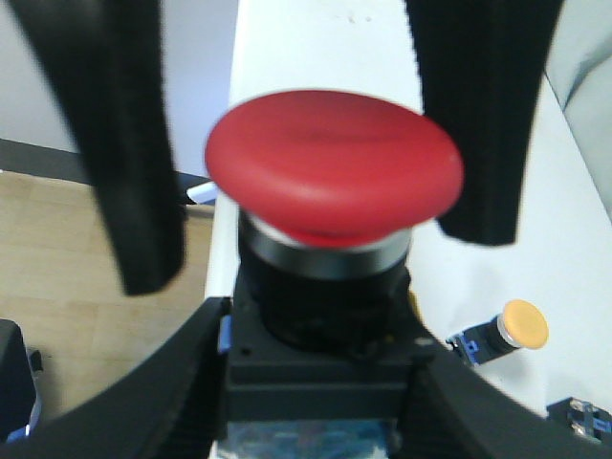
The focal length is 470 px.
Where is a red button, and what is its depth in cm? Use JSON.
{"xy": [342, 169], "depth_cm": 5.8}
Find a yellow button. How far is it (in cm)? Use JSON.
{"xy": [526, 324], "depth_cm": 35.4}
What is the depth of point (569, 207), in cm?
56.7
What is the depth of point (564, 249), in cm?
52.7
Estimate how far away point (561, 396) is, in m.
0.423
